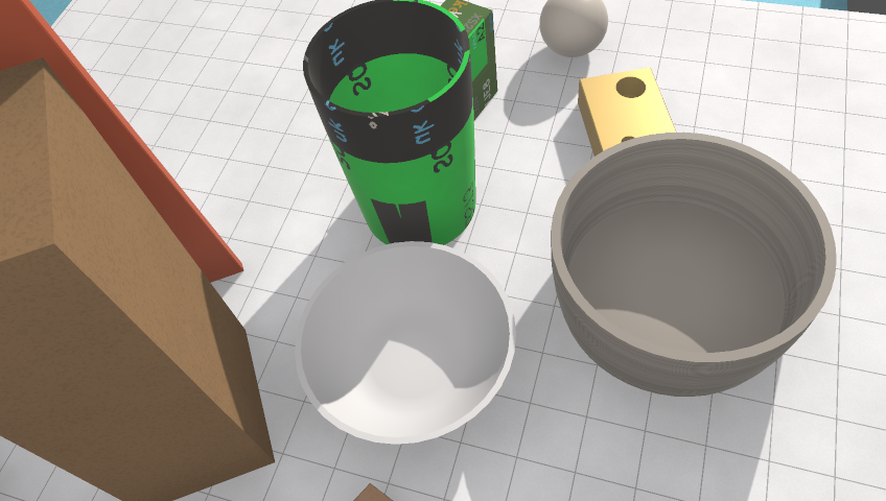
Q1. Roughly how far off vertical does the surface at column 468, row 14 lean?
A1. 90 degrees

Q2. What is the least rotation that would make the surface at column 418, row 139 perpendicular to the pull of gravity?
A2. 88 degrees

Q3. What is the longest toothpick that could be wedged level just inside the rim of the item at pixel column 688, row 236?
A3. 0.116 meters

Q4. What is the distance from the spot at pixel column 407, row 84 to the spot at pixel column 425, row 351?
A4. 0.142 meters

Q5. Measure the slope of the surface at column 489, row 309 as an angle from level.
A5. 56 degrees

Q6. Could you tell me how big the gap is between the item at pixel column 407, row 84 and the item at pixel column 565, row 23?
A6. 0.099 meters

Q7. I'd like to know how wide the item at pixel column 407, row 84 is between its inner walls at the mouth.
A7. 0.071 meters

